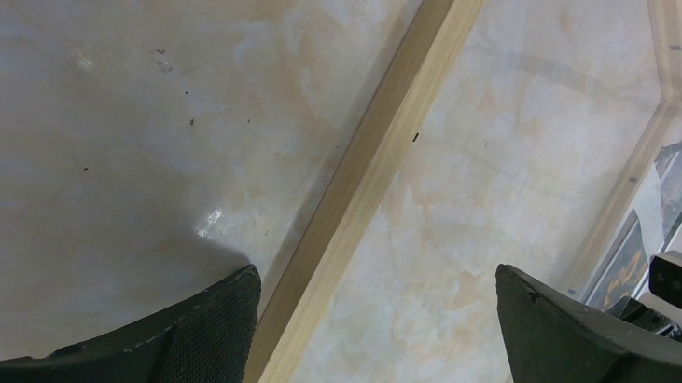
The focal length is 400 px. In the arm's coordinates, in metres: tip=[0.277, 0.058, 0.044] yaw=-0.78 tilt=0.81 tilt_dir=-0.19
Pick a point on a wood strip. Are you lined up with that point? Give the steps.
Wood strip: at (444, 20)
Spot straight below the gripper: (339, 251)
Gap right in the image ≈ 0.049 m
Gap up in the image ≈ 0.085 m
Image right, in the arm's axes = (cos(yaw), sin(yaw)) = (cos(-0.78), sin(-0.78)) = (0.711, -0.703)
Image up, in the arm's axes = (-sin(yaw), cos(yaw)) = (0.703, 0.711)
Move = gap right × image right + gap up × image up = 0.049 × (0.711, -0.703) + 0.085 × (0.703, 0.711) = (0.095, 0.026) m
Goal = tip + move = (0.277, 0.058) + (0.095, 0.026) = (0.372, 0.084) m
Distance to move = √(0.095² + 0.026²) = 0.098 m
Lined up (within 0.02 m)? 0.098 ≥ 0.02, so no
